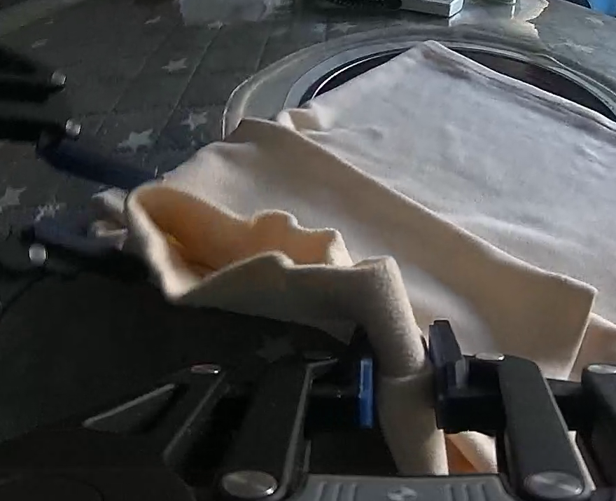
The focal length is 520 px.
Query: Compute the depth of the spot at pixel (x=42, y=321) in camera coordinates. Measure in mm.
Result: 224 millimetres
Query: If I'm looking through this camera, how far away is the cream garment seen at (x=507, y=170)? Measure in mm.
Result: 284 millimetres
Query: Can you tell how far the spot at pixel (x=57, y=55) is from the camera? Measure in mm.
Result: 475 millimetres
